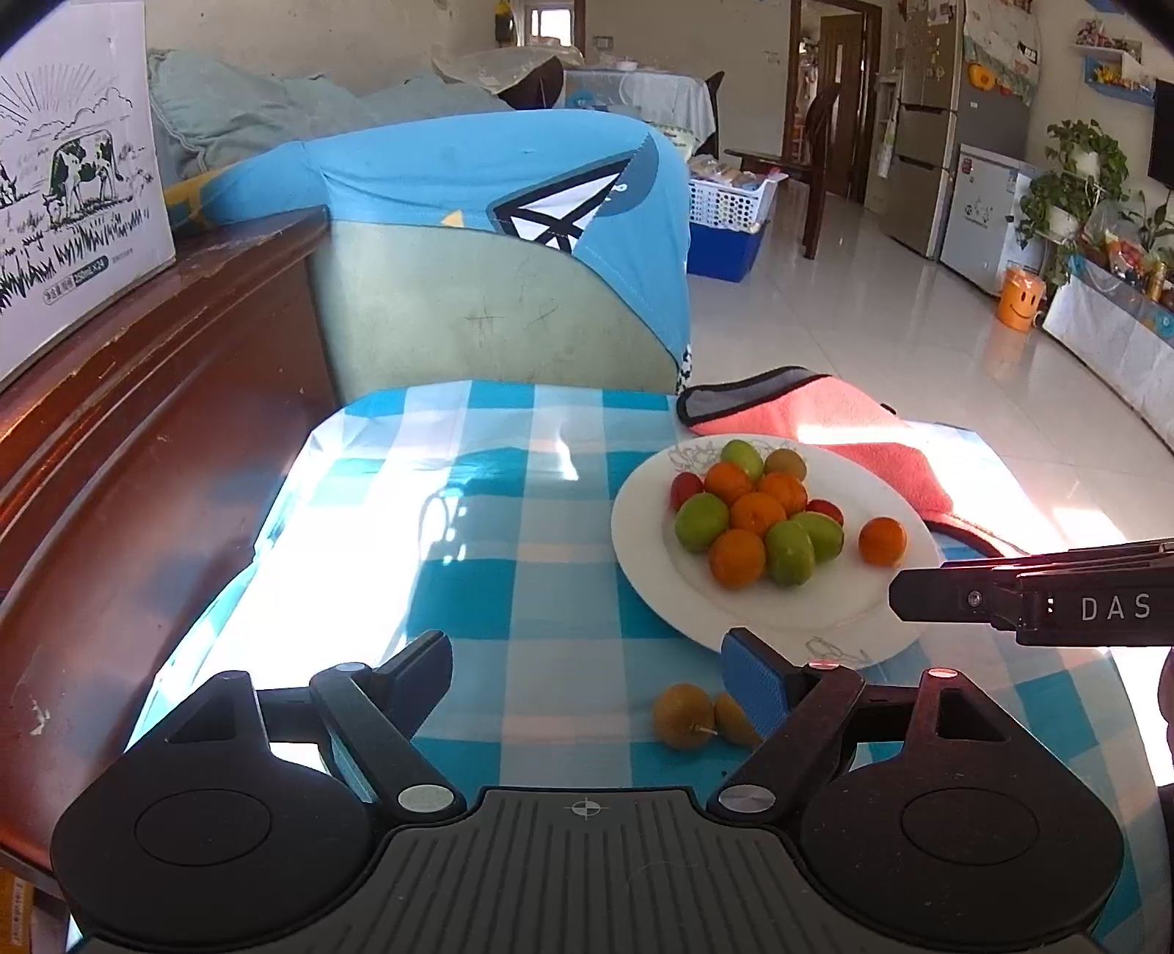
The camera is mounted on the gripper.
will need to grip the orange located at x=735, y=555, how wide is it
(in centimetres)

It measures about 3.1 centimetres.

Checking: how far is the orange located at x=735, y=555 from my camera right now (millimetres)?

Maybe 280 millimetres.

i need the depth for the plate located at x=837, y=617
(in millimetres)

Roughly 272 millimetres from the viewpoint.

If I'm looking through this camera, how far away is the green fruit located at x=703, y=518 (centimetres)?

Maybe 30.1 centimetres.

